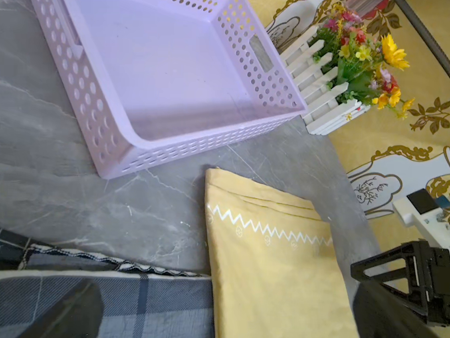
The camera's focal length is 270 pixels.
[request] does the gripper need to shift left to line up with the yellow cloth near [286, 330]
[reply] no
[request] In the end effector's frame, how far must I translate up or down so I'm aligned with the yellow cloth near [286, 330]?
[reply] The TCP, moving up or down in the gripper's frame to center on the yellow cloth near [286, 330], needs to go 21.2 centimetres down.
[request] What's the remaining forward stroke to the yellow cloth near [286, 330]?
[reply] The approach depth from the fingertips to the yellow cloth near [286, 330] is about 11.1 centimetres.
